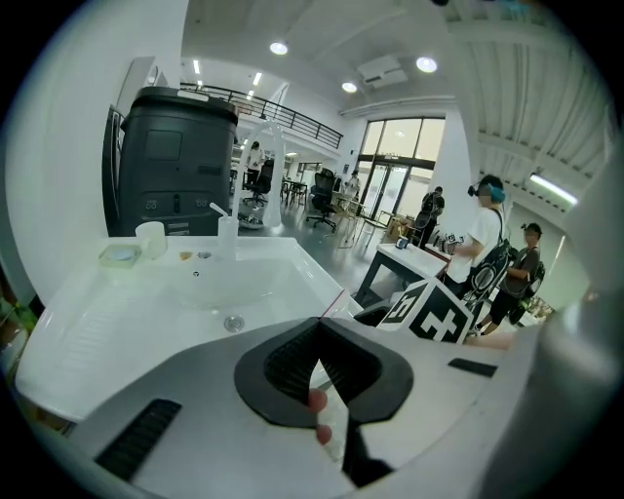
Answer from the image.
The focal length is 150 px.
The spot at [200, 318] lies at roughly 0.3 meters from the camera.
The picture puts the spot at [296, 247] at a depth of 0.5 meters.
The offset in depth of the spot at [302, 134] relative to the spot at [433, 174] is 1.6 meters.
